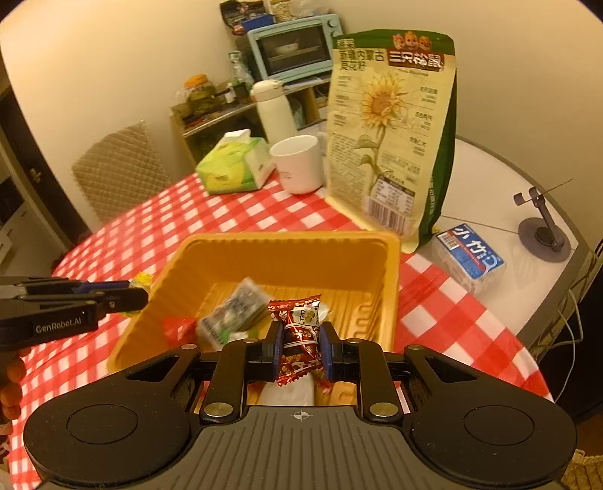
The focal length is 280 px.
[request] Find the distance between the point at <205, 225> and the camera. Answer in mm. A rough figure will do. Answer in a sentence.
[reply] I'd say 511 mm.
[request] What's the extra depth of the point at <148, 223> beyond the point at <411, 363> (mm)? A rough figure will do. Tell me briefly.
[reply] 523 mm, approximately.
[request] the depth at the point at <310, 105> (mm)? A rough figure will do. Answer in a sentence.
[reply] I'd say 1165 mm.
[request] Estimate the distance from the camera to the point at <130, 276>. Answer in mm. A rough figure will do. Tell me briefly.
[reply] Approximately 466 mm.
